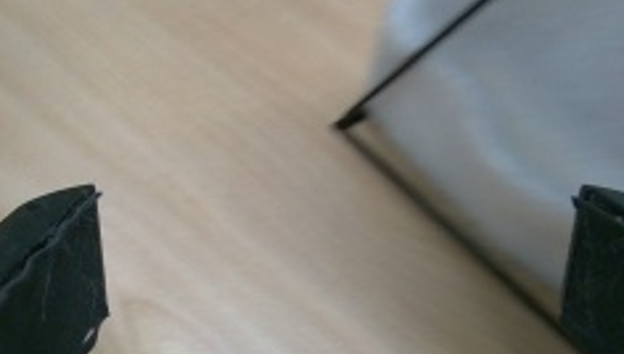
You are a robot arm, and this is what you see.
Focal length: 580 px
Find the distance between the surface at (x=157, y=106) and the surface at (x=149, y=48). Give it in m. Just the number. 0.043
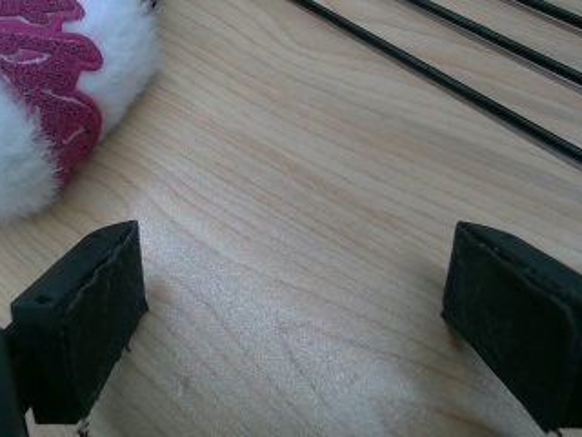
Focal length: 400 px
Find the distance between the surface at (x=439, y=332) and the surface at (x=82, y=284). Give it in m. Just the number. 0.083
